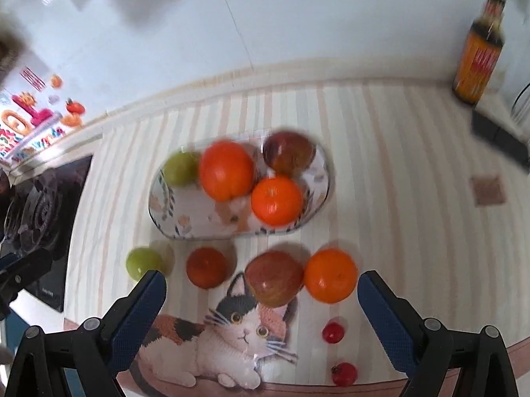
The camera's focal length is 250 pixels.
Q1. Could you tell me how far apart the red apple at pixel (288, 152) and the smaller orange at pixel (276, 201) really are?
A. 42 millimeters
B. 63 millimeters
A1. B. 63 millimeters

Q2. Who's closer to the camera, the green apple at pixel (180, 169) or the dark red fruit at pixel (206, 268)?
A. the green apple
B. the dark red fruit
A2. B. the dark red fruit

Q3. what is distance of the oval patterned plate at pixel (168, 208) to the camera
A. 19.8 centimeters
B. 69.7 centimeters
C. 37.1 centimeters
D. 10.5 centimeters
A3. C. 37.1 centimeters

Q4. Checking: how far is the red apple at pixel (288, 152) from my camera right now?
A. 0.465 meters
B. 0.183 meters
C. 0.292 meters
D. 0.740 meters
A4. C. 0.292 meters

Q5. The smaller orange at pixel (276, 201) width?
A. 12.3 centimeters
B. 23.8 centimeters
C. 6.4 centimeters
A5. C. 6.4 centimeters

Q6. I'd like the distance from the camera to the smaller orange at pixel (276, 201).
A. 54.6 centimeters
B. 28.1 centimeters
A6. B. 28.1 centimeters

